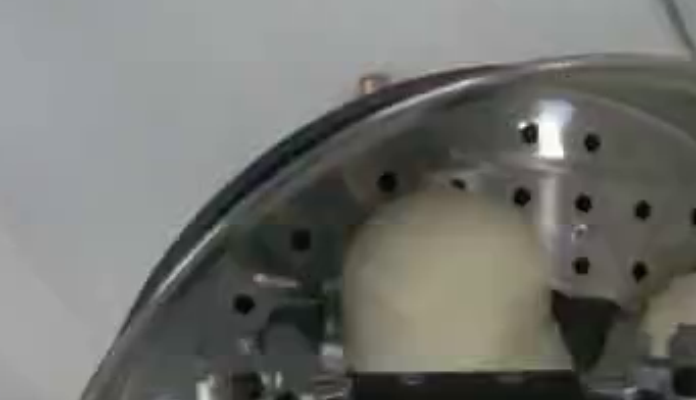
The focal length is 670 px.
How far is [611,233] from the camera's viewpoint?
9.46 inches

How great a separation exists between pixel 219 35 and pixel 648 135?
22.8 centimetres

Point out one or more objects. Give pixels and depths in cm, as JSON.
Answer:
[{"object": "steamer floor", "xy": [654, 178], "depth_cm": 23.7}, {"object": "cream-white baozi", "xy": [445, 278], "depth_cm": 19.5}]

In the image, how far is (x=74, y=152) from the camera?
35.9cm

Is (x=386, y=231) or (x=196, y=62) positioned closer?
(x=386, y=231)

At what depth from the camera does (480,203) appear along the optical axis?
0.681 feet

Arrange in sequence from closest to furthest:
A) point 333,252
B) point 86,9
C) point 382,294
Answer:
point 382,294, point 333,252, point 86,9

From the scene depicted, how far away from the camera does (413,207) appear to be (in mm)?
208

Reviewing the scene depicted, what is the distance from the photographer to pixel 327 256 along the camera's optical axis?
23.0 cm

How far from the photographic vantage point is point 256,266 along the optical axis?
22.6cm

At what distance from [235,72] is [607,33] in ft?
0.717

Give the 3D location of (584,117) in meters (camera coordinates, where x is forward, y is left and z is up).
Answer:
(0.230, -0.085, 0.029)

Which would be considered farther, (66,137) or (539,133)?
(66,137)

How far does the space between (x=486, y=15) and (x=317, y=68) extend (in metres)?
0.103

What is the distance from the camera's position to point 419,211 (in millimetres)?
206

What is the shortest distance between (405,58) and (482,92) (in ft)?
0.736

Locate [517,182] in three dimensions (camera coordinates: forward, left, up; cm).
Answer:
(23.4, -6.1, 0.6)

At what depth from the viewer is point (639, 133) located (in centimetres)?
23.3
